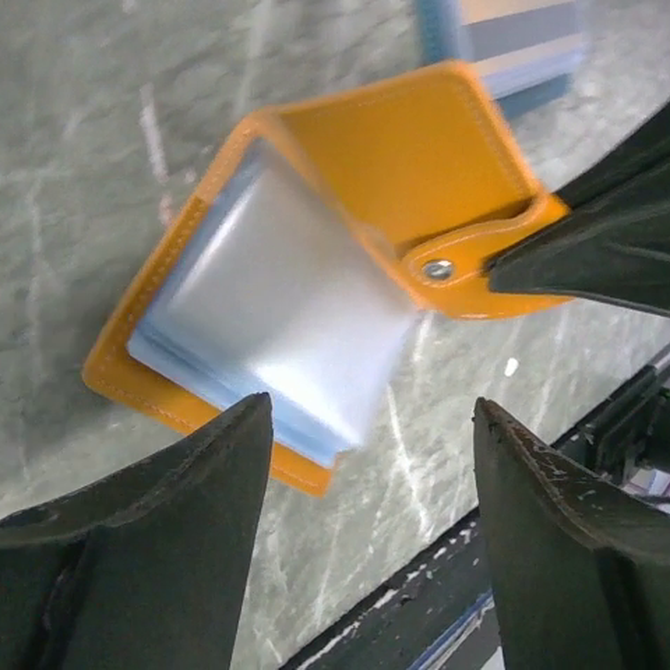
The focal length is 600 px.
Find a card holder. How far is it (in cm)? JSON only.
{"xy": [399, 154], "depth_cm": 15.5}
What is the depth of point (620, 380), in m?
0.443
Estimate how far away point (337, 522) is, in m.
0.247
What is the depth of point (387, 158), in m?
0.157
